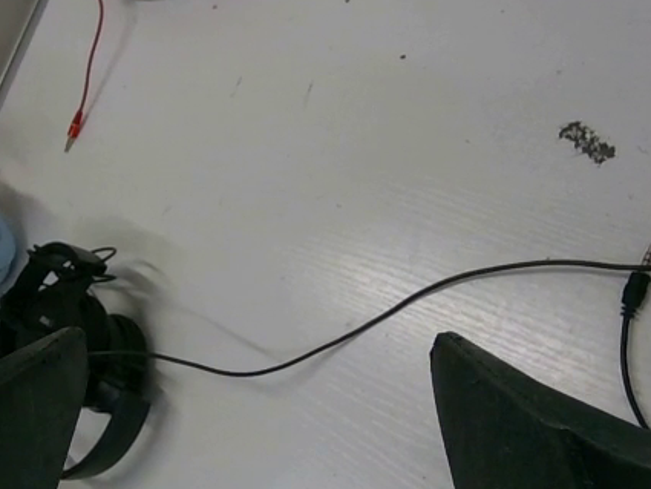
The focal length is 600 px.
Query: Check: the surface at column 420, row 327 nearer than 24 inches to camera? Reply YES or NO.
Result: YES.
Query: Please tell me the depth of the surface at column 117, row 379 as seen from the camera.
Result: Roughly 14.6 inches from the viewpoint.
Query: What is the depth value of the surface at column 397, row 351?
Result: It's about 12.6 inches away.
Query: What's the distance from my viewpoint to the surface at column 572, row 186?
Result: Roughly 11.9 inches from the viewpoint.
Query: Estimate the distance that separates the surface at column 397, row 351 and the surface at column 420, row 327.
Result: The distance is about 0.7 inches.
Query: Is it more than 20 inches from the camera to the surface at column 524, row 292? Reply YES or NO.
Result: NO.
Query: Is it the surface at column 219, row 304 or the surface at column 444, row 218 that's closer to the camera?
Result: Going with the surface at column 444, row 218.
